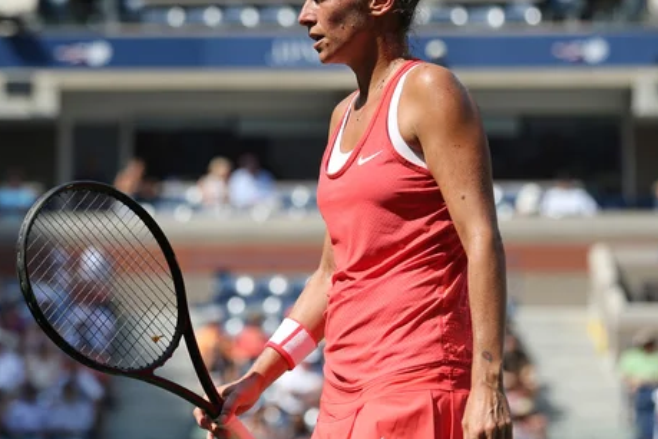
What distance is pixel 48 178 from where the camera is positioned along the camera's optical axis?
76.2 ft

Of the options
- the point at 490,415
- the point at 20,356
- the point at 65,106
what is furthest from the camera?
the point at 65,106

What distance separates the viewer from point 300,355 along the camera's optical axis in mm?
4212

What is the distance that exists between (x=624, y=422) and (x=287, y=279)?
18.6ft

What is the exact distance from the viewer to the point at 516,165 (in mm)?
23399

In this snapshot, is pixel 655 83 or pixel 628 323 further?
pixel 655 83

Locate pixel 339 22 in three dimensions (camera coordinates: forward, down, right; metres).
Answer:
(3.87, -0.46, 0.02)

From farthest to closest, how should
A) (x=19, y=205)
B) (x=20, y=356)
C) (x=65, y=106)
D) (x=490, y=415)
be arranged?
1. (x=65, y=106)
2. (x=19, y=205)
3. (x=20, y=356)
4. (x=490, y=415)

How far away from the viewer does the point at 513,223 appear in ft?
64.2

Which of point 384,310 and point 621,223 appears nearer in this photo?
point 384,310

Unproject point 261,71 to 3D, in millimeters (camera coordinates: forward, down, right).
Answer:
(21887, -1943, -882)

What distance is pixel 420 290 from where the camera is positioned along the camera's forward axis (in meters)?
3.72

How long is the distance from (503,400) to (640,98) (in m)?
18.9

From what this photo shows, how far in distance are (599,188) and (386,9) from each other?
19.7m

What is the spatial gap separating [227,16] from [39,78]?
2.60 meters

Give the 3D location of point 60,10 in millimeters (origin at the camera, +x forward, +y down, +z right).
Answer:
(21821, -2720, -3495)

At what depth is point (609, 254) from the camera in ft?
60.3

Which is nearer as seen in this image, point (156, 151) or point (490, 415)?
point (490, 415)

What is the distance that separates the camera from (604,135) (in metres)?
23.6

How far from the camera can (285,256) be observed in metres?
19.3

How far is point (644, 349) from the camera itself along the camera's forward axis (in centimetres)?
1439

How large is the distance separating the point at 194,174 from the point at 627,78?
614 cm

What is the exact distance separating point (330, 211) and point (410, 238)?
0.22 metres
